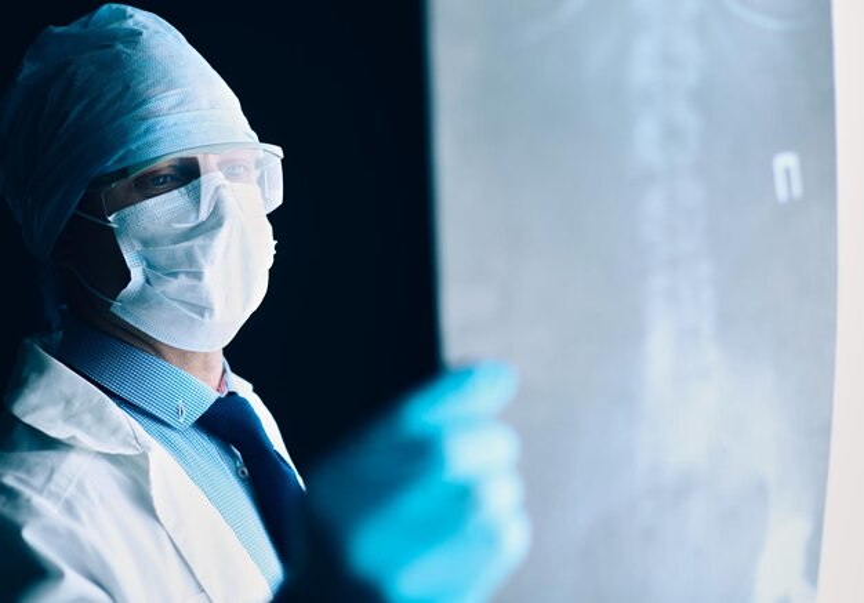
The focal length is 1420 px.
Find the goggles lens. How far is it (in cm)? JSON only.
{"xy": [198, 166], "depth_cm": 108.9}
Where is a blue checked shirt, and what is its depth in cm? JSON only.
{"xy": [174, 428], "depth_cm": 106.9}
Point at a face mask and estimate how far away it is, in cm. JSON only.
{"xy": [195, 262], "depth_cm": 107.7}
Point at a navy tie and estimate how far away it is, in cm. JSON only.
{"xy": [262, 473], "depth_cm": 108.8}
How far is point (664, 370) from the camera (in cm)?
83.2
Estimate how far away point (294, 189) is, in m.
1.423
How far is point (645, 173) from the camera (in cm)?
82.1
